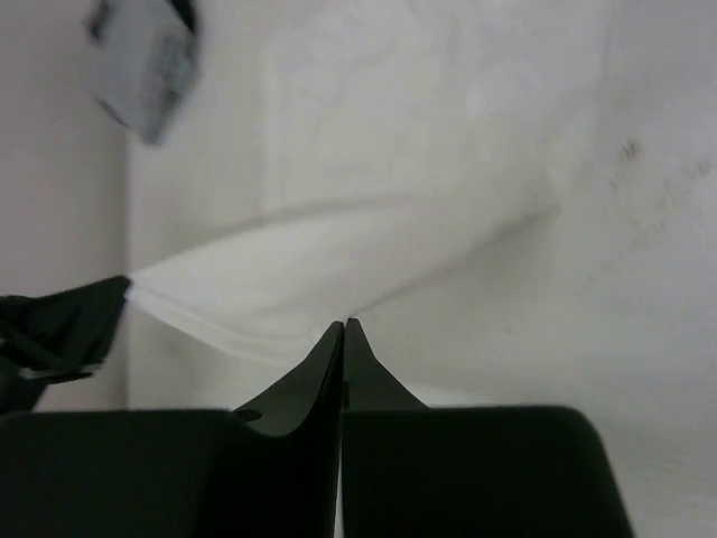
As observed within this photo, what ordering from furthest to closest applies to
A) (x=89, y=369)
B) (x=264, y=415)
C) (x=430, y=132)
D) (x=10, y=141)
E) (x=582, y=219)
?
(x=10, y=141)
(x=89, y=369)
(x=430, y=132)
(x=582, y=219)
(x=264, y=415)

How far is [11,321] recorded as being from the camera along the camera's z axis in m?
0.35

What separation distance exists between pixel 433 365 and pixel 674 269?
149mm

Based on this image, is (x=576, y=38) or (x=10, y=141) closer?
(x=576, y=38)

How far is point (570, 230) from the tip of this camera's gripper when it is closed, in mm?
151

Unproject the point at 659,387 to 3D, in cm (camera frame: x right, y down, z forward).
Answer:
(14.2, 5.4, 20.7)

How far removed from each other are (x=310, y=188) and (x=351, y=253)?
7.6 cm

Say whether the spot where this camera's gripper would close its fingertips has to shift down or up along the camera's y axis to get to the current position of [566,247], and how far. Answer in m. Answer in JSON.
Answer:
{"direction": "up", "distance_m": 0.033}

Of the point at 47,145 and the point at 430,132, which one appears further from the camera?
the point at 47,145

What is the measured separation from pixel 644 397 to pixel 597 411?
0.078ft

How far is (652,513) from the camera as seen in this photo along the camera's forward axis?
20.9 cm

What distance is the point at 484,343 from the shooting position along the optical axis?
0.27 metres

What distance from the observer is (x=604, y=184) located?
8.80 inches

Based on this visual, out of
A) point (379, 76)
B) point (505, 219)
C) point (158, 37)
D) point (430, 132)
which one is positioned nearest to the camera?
point (505, 219)

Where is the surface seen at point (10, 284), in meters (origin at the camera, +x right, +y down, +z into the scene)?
(-0.528, 0.017, 0.657)

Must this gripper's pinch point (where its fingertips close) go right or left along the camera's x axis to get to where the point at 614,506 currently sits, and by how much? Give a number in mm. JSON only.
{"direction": "right", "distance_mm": 22}

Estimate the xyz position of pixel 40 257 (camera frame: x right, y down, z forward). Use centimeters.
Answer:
(-50.5, -2.5, 68.7)

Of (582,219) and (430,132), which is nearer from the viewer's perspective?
(582,219)

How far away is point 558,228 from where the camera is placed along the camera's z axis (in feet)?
0.78

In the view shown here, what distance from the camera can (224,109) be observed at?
0.48 m

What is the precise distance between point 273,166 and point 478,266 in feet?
0.77

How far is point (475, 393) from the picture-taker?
273mm

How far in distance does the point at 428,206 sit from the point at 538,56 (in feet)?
0.35

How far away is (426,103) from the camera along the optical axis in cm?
29.8

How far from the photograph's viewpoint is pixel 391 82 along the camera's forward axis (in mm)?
319

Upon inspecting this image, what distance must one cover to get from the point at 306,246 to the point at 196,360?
244 mm

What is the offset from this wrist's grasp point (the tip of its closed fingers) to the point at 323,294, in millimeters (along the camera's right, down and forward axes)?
(-26, -2, 217)
